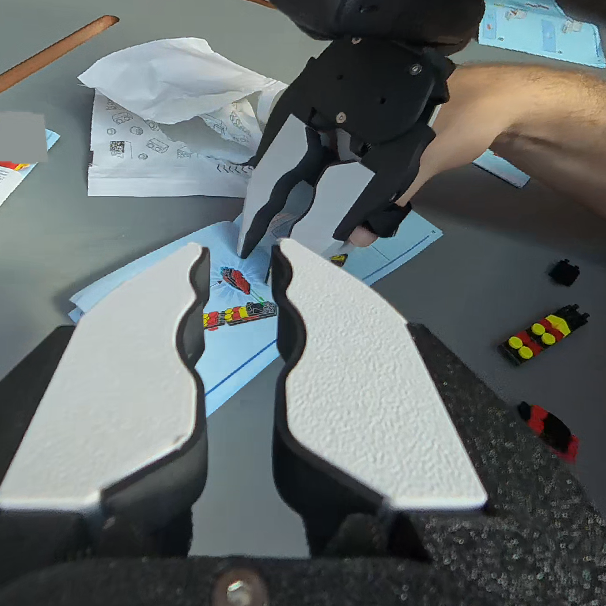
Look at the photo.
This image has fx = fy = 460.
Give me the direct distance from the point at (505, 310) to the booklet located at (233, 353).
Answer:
Roughly 7.9 in in a straight line.
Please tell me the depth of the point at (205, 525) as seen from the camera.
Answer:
About 8.6 in.
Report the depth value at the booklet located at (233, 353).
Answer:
Around 10.5 in.
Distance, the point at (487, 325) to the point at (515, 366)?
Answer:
Looks like 1.3 in.
